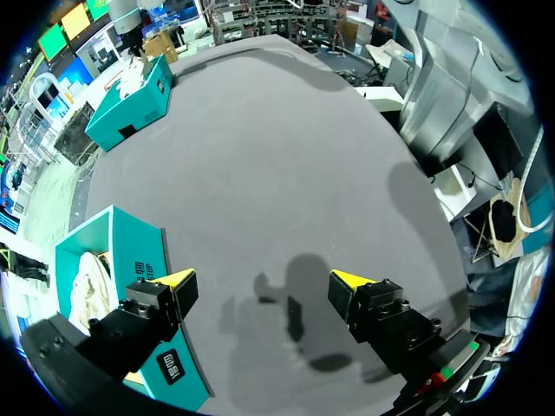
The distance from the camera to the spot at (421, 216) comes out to 30 cm.
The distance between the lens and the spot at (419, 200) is 31 cm.
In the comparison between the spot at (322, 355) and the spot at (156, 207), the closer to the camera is the spot at (322, 355).
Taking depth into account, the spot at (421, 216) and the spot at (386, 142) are 20 cm apart.
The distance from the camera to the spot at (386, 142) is 37 cm.
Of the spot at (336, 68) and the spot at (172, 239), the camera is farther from the spot at (336, 68).
